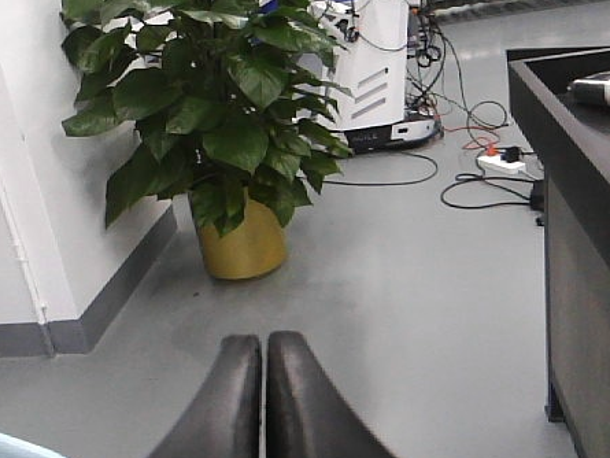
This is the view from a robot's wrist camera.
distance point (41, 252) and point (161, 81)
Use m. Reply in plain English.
Point (41, 252) and point (161, 81) are 0.59 m apart.
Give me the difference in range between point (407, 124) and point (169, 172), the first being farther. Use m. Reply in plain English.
With point (169, 172) set to zero depth, point (407, 124) sits at 1.27 m.
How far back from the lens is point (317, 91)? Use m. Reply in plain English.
The range from the camera to point (317, 91) is 2.58 m.
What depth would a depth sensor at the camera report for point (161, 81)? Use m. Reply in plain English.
Along the camera's viewing axis, point (161, 81) is 1.87 m out.
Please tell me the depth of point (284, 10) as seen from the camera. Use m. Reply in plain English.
Judging by eye, point (284, 10) is 1.91 m from the camera.
